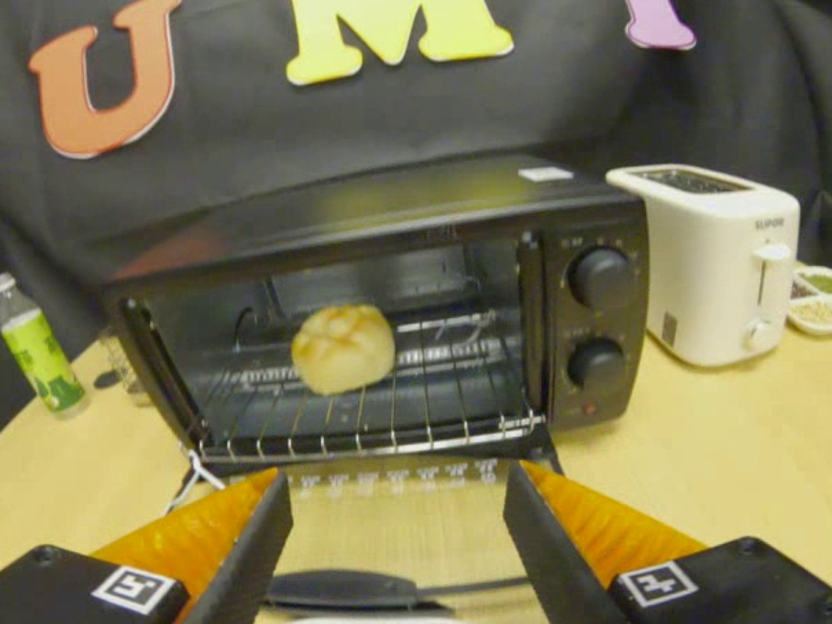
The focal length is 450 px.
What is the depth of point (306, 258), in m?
0.223
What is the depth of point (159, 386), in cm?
27.0
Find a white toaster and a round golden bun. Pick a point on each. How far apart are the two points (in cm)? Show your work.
White toaster: pixel (718, 262), depth: about 26.6 cm
Round golden bun: pixel (342, 347), depth: about 27.6 cm
Offset across the image: about 27.6 cm
Depth offset = 27.6 - 26.6 = 1.0 cm
Total distance = sqrt(offset across the image^2 + depth offset^2) = sqrt(27.6^2 + 1.0^2) = 27.6 cm
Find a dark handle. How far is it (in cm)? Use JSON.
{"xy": [342, 588], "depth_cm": 17.6}
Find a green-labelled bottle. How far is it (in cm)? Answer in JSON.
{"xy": [39, 349], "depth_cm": 39.0}
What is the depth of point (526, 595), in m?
0.185
